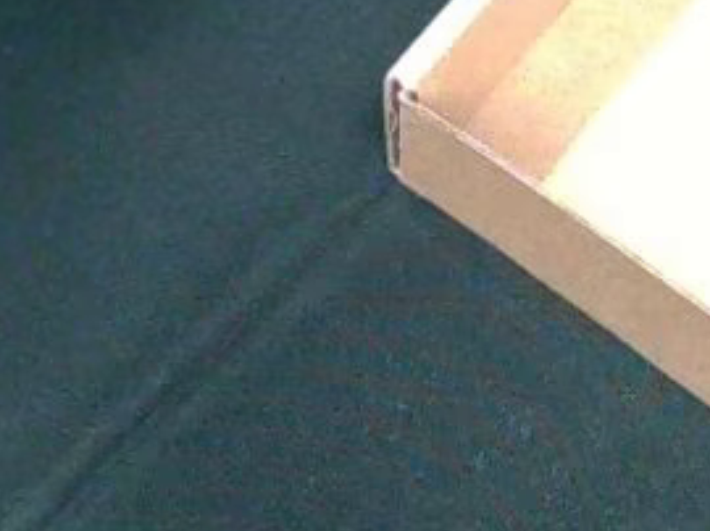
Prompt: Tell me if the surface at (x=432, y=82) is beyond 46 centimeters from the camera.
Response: no

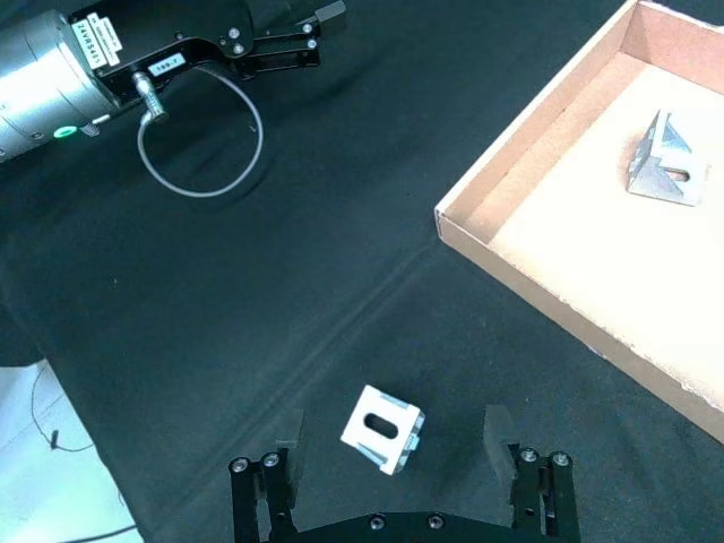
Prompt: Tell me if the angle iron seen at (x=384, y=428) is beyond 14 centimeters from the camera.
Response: yes

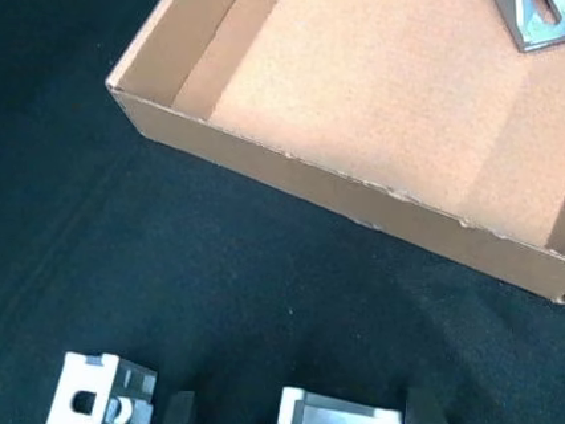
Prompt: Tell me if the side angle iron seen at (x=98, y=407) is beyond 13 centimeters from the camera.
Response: yes

